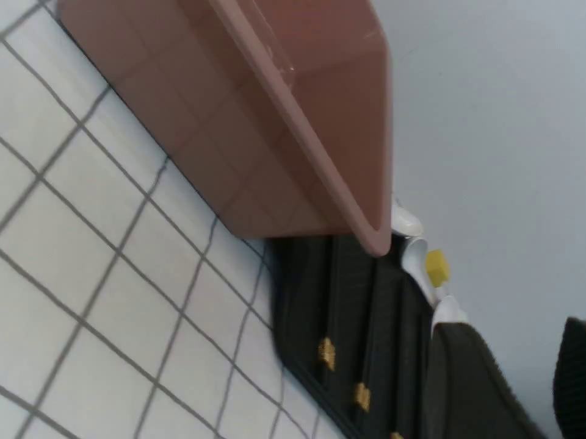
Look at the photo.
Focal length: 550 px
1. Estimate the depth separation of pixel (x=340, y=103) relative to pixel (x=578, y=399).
0.329 meters
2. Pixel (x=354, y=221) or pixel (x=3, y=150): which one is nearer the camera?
pixel (x=3, y=150)
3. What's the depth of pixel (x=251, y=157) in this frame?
0.279 meters
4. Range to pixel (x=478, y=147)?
0.654 meters
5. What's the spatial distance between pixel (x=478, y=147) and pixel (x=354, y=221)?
0.422 meters
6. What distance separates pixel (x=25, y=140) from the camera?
0.232 meters
